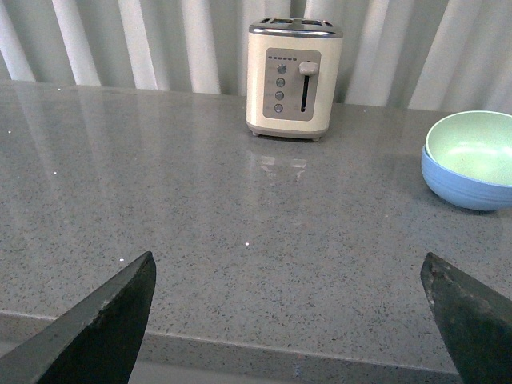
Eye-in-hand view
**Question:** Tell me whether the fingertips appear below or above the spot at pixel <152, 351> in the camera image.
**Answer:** above

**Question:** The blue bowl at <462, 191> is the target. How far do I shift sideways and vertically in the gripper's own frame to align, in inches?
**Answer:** right 9.1 in, down 4.3 in

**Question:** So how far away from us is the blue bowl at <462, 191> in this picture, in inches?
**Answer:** 14.5 in

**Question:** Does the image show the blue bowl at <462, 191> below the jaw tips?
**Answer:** no

